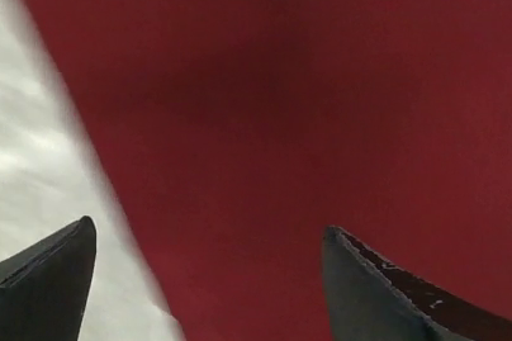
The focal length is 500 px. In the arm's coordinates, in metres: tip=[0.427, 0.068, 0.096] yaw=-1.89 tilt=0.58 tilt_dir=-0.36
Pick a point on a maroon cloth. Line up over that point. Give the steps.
Maroon cloth: at (382, 53)
Going straight down, the gripper lands at: (211, 163)
Gap right in the picture ≈ 0.073 m
Gap up in the picture ≈ 0.049 m
Picture right, in the arm's axes = (cos(yaw), sin(yaw)) = (cos(-1.89), sin(-1.89)) = (-0.314, -0.949)
Picture up, in the arm's axes = (-sin(yaw), cos(yaw)) = (0.949, -0.314)
Move = gap right × picture right + gap up × picture up = 0.073 × (-0.314, -0.949) + 0.049 × (0.949, -0.314) = (0.024, -0.085) m
New position = tip + move = (0.427, 0.068) + (0.024, -0.085) = (0.451, -0.017) m
Length of the move = √(0.024² + (-0.085)²) = 0.088 m
Lined up before moving (within 0.02 m)? 0.088 ≥ 0.02, so no
